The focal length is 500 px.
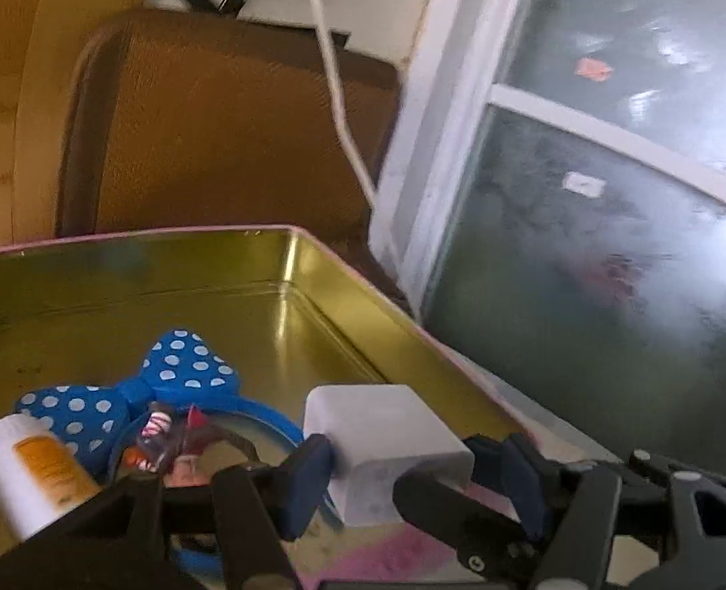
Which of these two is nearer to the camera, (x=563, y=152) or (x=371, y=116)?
(x=563, y=152)

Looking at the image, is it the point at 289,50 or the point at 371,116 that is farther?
the point at 371,116

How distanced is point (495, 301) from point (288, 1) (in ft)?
1.22

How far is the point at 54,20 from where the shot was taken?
0.25 meters

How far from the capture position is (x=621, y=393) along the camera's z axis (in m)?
0.44

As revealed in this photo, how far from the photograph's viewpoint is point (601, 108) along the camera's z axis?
405 mm

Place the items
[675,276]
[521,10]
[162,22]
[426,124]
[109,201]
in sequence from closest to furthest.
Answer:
[162,22]
[109,201]
[675,276]
[521,10]
[426,124]

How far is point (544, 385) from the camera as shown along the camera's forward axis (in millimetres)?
499

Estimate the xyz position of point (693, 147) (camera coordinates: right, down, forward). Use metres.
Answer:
(0.286, -0.137, 0.353)

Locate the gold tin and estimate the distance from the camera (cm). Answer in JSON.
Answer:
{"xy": [114, 280], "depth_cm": 34.1}

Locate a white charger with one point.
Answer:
(383, 440)

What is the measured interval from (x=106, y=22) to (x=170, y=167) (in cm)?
13.0

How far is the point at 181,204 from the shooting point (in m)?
0.39

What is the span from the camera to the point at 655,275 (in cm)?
39.9

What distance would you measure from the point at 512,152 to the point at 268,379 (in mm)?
330

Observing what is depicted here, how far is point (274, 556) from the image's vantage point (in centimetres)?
6.7

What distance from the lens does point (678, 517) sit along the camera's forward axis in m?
0.07

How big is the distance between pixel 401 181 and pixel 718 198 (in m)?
0.34

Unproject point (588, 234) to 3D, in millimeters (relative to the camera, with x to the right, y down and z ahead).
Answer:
(215, -61, 439)
